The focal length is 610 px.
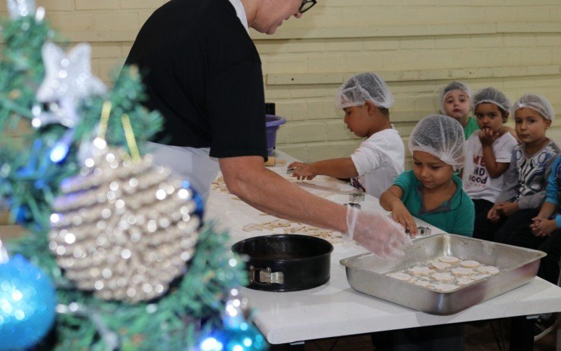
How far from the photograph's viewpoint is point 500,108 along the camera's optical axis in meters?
4.18

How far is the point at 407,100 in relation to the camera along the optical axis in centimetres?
464

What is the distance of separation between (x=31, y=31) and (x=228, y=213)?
2.10 m

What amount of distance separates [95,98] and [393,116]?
4.18 meters

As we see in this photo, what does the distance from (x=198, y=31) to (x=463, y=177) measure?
308 cm

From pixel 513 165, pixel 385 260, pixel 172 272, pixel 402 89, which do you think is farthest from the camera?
pixel 402 89

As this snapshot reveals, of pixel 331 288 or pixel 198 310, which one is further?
pixel 331 288

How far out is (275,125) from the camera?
355cm

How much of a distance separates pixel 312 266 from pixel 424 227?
30.6 inches

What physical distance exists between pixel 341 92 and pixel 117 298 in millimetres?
2942

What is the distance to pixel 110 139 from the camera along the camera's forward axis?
1.94ft

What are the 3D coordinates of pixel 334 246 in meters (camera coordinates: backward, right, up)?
(-2.21, 0.20, -0.25)

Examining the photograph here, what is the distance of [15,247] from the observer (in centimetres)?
58

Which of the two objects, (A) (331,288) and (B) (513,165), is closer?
(A) (331,288)

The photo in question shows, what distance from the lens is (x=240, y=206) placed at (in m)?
2.77

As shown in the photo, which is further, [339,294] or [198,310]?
[339,294]

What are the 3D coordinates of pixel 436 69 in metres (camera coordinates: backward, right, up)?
(-4.68, 1.19, 0.81)

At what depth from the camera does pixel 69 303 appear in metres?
0.58

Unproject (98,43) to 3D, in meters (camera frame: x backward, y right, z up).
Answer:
(-3.98, -1.19, 0.86)

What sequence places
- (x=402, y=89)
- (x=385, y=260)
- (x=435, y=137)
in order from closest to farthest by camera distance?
(x=385, y=260) < (x=435, y=137) < (x=402, y=89)

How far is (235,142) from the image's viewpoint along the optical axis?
1.48 meters

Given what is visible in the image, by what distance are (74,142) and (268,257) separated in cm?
138

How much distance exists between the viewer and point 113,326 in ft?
1.86
